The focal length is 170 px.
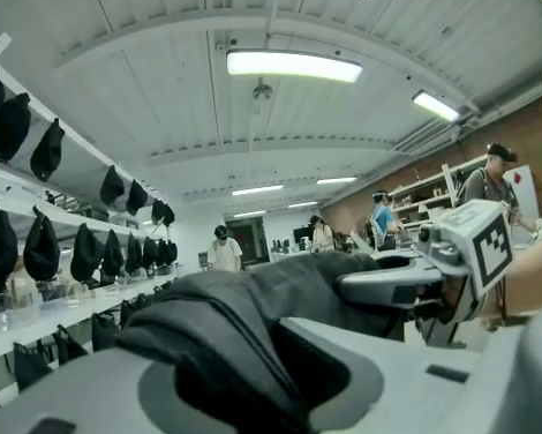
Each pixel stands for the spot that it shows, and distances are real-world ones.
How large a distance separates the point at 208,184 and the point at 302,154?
228.3 cm

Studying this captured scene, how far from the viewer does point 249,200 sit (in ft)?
16.28

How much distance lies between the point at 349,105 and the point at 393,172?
2.73 metres

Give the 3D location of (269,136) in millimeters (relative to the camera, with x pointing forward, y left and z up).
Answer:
(2808, 19, 1345)

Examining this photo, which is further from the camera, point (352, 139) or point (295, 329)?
point (352, 139)

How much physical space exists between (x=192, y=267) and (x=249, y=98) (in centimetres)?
430.9

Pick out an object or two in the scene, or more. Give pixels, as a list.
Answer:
- backpack (228, 331)

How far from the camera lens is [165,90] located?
1447 millimetres

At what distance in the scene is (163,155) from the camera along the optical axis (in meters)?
2.45

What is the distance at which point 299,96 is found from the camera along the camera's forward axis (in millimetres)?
2018

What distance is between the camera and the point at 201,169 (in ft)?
10.73

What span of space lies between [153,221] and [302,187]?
398.8 cm

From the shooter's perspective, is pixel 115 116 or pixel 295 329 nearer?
pixel 295 329

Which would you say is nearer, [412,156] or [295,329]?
[295,329]

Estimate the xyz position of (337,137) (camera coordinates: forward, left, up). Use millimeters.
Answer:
(3156, -1278, 1533)

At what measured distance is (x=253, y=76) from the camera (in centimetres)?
159.8

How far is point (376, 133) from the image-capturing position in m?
3.12

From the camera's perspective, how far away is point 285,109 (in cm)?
222.5
